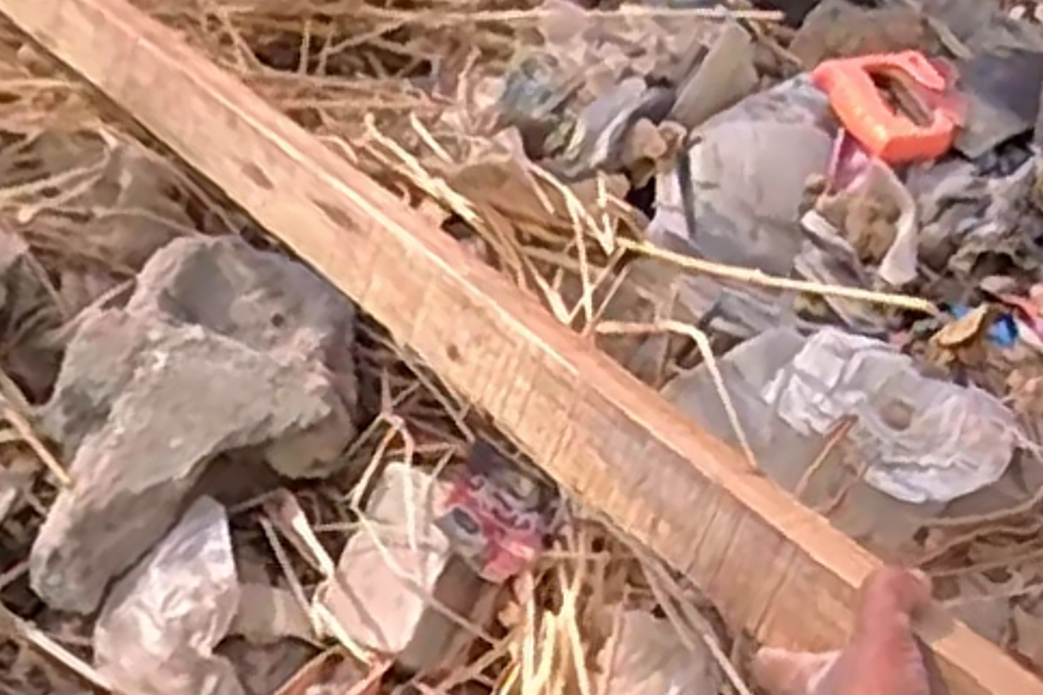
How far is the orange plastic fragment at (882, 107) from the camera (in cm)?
107.4
